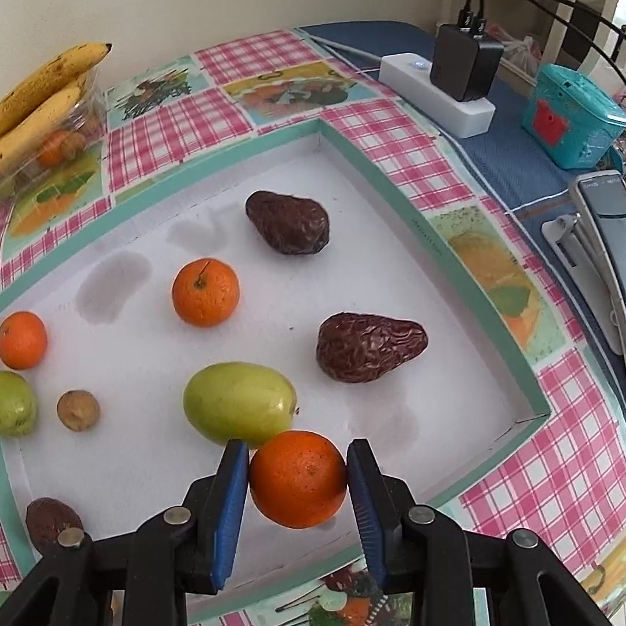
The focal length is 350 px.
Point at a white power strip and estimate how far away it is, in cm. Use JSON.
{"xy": [406, 72], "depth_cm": 22.8}
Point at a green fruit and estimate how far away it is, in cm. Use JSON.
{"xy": [230, 400], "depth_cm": 14.0}
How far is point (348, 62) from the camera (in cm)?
27.7
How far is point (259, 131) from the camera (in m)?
0.232
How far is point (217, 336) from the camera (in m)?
0.187
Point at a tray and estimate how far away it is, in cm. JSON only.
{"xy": [444, 419], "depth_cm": 16.7}
